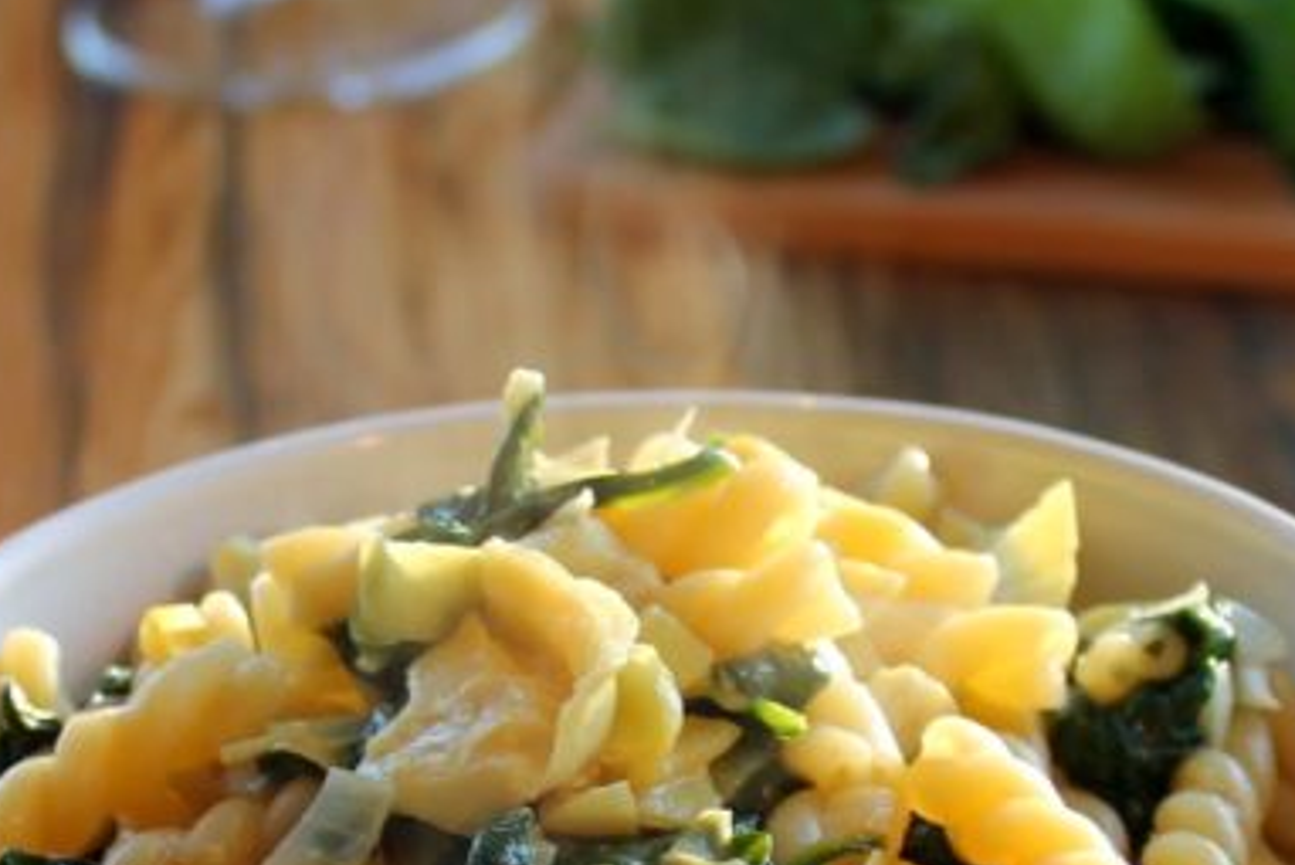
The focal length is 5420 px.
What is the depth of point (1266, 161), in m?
0.76
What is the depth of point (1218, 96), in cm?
77.9
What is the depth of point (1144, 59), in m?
0.76
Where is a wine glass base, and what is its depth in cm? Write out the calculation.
Location: (303, 25)
Edges: (62, 42), (540, 11)
Size in pixels = sqrt((540 - 62)^2 + (42 - 11)^2) = 479 px
Actual size ≈ 7.4 cm
Depth = focal length * actual size / size in pixels = 5420 * 7.4 / 479 = 83.7 cm
